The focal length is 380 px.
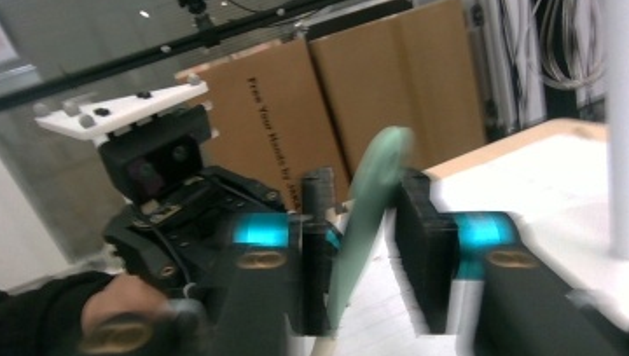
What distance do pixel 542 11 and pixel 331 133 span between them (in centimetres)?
96.6

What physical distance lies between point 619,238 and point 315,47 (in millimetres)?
1552

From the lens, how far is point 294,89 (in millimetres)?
1761

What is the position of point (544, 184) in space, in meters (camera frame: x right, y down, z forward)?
(0.287, 0.008, 0.465)

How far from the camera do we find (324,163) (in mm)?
1877

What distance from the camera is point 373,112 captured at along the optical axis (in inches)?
70.55

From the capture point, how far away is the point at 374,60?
1.739 m

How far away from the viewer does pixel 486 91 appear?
2.052 meters

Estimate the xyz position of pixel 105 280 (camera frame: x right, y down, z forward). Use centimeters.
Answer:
(-15.9, 7.8, 28.9)

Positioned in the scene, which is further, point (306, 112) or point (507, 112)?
point (507, 112)

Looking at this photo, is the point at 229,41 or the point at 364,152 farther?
the point at 364,152

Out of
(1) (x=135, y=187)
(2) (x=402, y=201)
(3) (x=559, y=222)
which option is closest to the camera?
(2) (x=402, y=201)

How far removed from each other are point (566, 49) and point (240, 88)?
4.164 ft

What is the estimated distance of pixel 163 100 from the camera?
0.196m

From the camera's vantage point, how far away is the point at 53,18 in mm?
2081

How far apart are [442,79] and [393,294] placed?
167.7 cm

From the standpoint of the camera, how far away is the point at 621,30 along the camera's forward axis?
0.238m

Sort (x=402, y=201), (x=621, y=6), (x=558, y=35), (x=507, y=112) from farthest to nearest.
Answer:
(x=507, y=112) → (x=558, y=35) → (x=621, y=6) → (x=402, y=201)

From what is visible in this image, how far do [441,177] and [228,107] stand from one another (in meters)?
1.327

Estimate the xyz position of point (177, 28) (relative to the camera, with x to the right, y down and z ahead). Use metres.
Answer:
(-0.794, -0.866, 2.222)

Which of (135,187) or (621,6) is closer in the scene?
(135,187)

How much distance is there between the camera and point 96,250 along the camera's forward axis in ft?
8.235

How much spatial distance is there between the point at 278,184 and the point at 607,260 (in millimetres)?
1630
